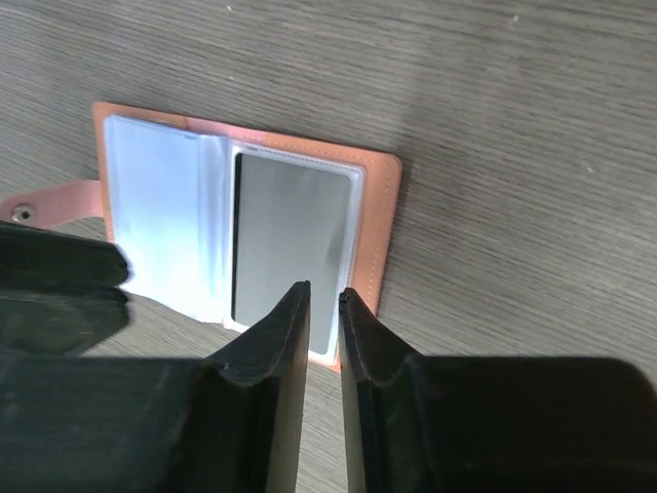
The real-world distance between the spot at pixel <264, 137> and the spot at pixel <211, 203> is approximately 4.1 centimeters.
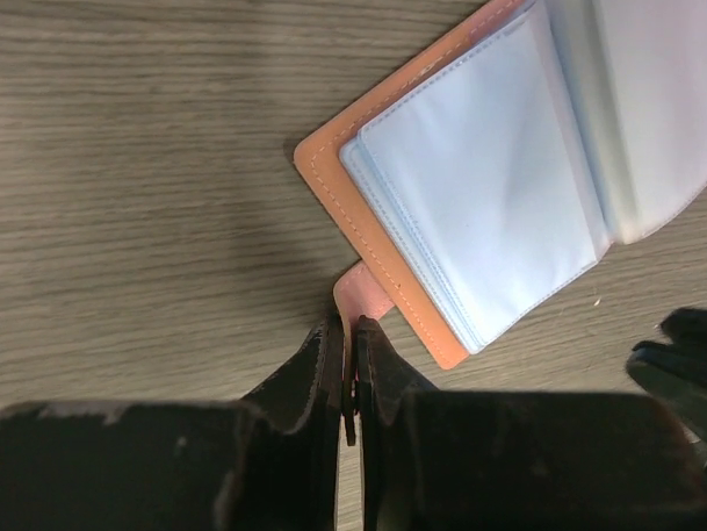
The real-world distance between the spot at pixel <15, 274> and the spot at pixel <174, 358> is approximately 4.7 centimeters.
